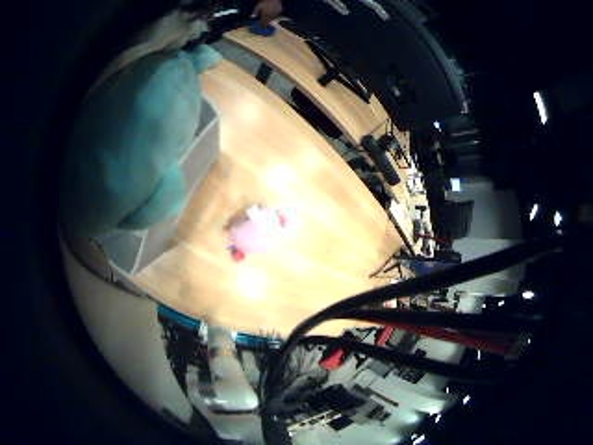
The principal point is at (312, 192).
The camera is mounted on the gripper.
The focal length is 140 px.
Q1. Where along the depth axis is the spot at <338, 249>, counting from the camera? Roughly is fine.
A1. 54 centimeters

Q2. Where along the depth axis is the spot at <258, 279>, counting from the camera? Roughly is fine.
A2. 37 centimeters

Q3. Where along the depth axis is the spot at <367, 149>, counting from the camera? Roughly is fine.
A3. 53 centimeters

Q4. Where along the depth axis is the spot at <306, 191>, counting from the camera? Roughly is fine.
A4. 47 centimeters

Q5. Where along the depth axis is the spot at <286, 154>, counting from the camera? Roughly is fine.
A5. 43 centimeters

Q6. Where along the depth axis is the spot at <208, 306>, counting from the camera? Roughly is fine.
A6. 28 centimeters

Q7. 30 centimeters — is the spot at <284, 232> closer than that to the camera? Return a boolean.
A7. false

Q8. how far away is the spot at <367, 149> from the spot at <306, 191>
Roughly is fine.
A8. 32 centimeters

